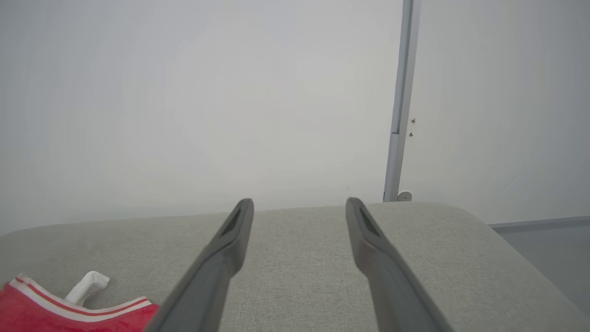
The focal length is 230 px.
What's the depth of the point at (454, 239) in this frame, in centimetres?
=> 37.2 centimetres
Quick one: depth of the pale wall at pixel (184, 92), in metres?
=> 0.526 metres
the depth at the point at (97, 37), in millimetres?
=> 472 millimetres
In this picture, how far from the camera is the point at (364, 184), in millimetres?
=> 641 millimetres
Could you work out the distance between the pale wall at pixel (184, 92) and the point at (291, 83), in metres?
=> 0.249 metres
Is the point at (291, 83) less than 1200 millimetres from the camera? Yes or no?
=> Yes
